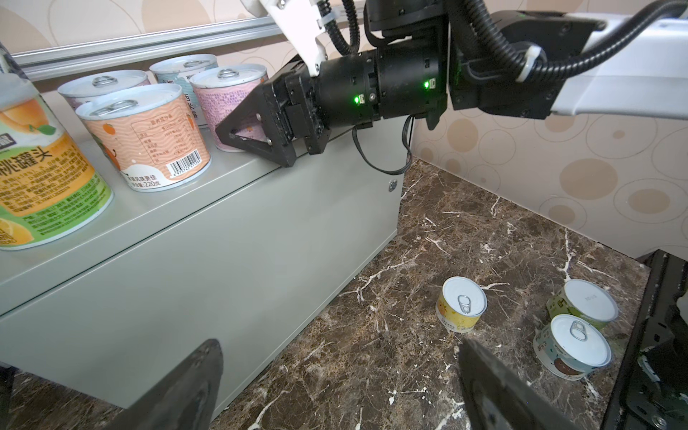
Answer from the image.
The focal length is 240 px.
Input: Estimate the vertical offset, in the gripper frame, from the end-effector axis to the teal-labelled cylindrical can at pixel <173, 70>. [centimeters] Positive means down.
Output: -10.2
Input: What's the approach-axis offset to the yellow can at pixel <462, 302> from the fingertips? [centimeters]
Output: 25.7
Input: How far sideways must you move the gripper to be aligned with the teal-labelled cylindrical can at pixel <173, 70>? [centimeters] Count right as positive.
Output: -18.4
Input: How far sideways must you move the gripper to be aligned with the yellow can at pixel <462, 302>? [centimeters] Use signs: + is right.
Output: +22.3
Input: How far is it, along the gripper's heading, from the fingertips to the teal-labelled cylindrical can at pixel <173, 70>? [centimeters]
Output: 24.9
